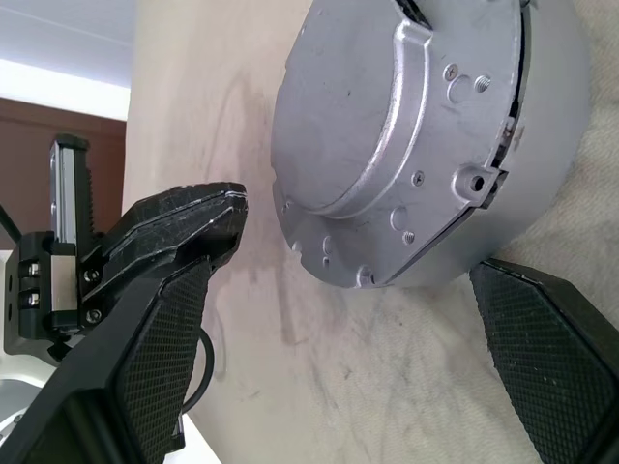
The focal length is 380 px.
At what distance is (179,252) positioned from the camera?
0.369 ft

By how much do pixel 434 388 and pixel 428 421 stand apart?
0.42 inches

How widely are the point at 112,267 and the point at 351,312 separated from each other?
0.09 metres

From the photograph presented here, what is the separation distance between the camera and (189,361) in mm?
83

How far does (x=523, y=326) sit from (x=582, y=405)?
0.055 feet

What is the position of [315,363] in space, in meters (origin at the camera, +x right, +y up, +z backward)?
(0.005, -0.055, -0.157)

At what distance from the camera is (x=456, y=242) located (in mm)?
86

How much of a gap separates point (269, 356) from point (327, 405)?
0.151 feet

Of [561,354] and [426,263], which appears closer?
[561,354]

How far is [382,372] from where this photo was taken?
0.413 ft

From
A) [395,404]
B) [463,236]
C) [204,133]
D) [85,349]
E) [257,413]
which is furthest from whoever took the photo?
[204,133]

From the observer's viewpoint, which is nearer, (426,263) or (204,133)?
(426,263)

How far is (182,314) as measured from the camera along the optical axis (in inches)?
3.14

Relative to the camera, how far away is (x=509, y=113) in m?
0.07

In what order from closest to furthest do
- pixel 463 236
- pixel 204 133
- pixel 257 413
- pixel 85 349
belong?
pixel 85 349
pixel 463 236
pixel 257 413
pixel 204 133

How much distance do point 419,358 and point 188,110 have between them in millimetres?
288

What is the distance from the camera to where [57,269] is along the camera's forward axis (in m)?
0.13

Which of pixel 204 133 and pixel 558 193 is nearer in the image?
pixel 558 193

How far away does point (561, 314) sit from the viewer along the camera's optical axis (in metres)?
0.07

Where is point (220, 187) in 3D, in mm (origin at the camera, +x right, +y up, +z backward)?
(-25, 13, -112)

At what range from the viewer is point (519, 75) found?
0.07 meters

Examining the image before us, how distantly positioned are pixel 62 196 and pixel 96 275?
0.137 feet

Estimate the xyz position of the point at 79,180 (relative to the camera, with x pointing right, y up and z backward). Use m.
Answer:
(-0.093, 0.021, -0.156)
